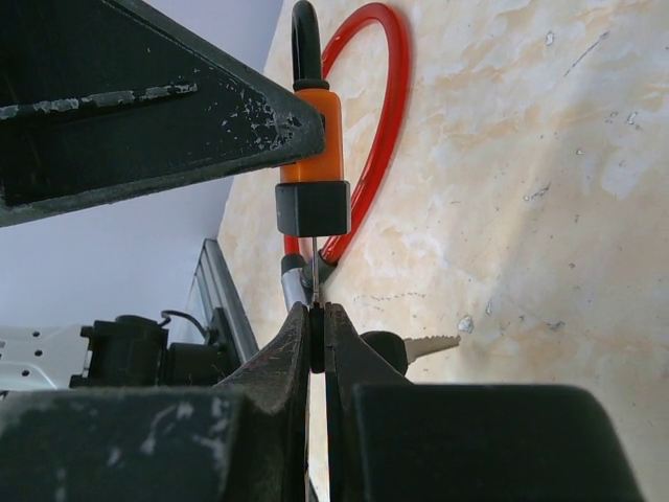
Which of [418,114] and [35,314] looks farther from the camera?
[35,314]

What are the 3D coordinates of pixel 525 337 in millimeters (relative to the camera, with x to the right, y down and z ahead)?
(76, 33, 161)

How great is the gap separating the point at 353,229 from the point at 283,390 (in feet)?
0.711

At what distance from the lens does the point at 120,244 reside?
682mm

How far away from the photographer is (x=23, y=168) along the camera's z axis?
3.84 inches

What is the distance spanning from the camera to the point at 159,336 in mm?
429

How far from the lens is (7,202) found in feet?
0.303

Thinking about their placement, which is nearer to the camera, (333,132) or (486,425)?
(486,425)

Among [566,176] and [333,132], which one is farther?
[566,176]

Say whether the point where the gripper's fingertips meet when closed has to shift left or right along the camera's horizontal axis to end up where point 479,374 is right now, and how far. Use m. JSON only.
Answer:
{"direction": "right", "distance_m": 0.066}

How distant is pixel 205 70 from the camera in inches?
4.11

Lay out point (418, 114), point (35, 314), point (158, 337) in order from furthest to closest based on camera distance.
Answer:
point (35, 314), point (158, 337), point (418, 114)

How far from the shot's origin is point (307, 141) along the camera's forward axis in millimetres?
111

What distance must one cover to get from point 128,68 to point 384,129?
18.4 cm

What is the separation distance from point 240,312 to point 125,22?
411 millimetres

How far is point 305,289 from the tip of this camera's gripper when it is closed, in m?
0.162

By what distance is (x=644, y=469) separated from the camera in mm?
120

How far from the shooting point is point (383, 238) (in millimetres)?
257

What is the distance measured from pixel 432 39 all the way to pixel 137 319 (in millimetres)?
373

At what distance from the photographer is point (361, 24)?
1.072 feet

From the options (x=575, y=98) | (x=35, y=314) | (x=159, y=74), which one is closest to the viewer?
(x=159, y=74)

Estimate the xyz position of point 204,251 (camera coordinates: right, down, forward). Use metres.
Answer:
(-0.227, -0.005, 0.716)

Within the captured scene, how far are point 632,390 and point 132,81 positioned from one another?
169 millimetres

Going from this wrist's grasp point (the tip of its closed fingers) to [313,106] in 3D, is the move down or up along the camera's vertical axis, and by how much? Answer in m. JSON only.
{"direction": "up", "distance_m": 0.060}

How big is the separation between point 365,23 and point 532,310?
267 millimetres

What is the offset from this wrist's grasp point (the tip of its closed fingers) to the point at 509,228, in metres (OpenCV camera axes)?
(0.079, -0.031, 0.027)

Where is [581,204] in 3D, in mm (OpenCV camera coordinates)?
(91, -18, 150)
